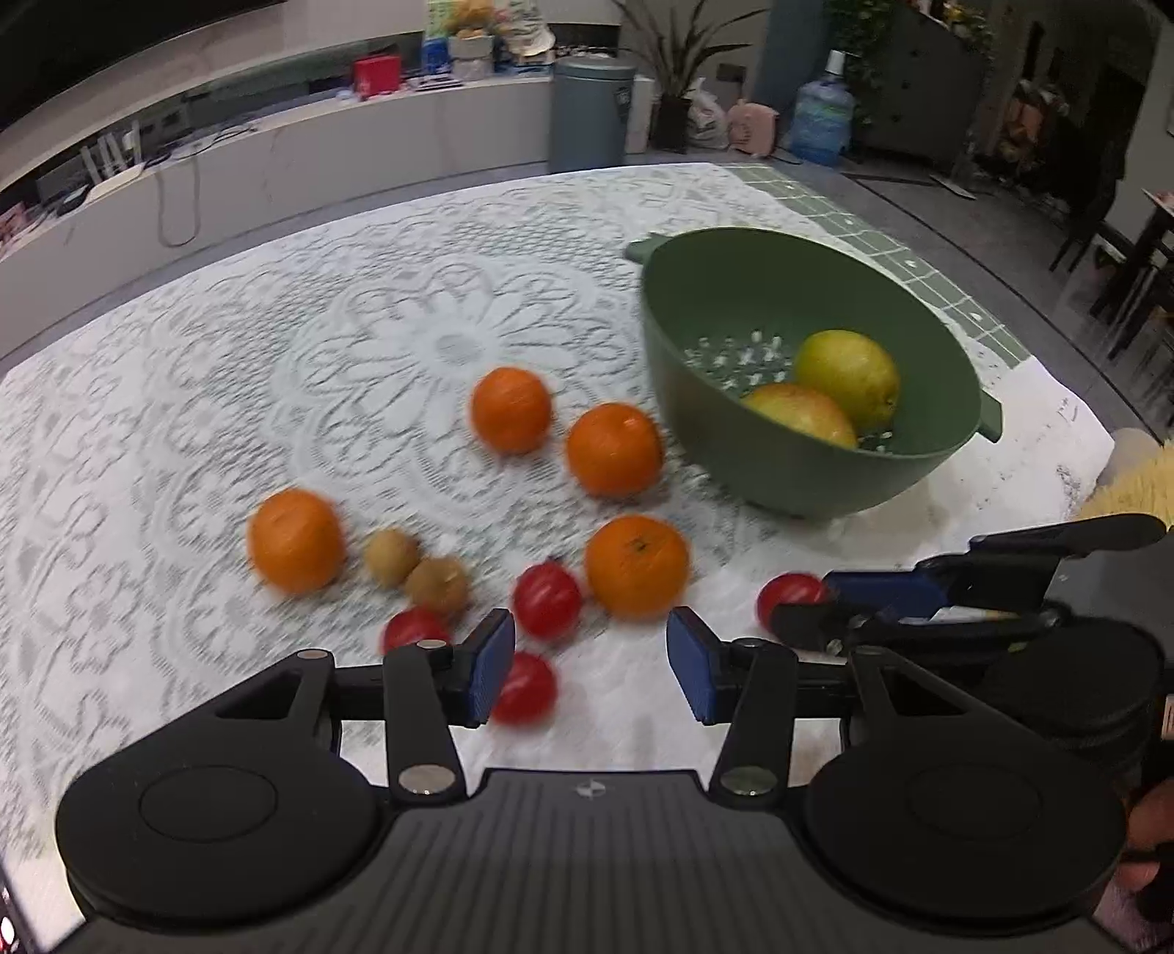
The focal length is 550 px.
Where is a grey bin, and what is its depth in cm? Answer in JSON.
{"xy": [593, 91], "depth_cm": 128.1}
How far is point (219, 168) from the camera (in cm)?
106.6
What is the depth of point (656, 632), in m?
0.233
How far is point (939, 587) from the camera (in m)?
0.164
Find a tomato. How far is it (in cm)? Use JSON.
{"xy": [548, 601], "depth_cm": 21.3}
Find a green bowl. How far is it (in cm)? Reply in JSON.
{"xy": [743, 296], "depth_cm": 33.8}
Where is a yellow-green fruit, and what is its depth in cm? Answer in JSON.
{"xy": [845, 365], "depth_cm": 27.2}
